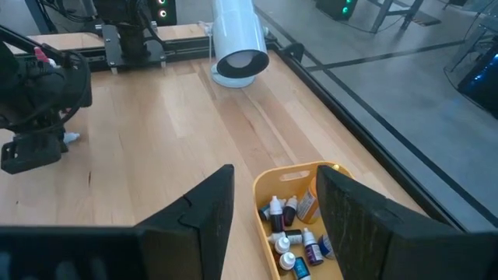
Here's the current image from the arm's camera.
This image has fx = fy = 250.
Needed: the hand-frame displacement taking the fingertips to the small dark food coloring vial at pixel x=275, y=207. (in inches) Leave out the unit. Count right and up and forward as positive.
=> 1.1, -6.1, 7.7
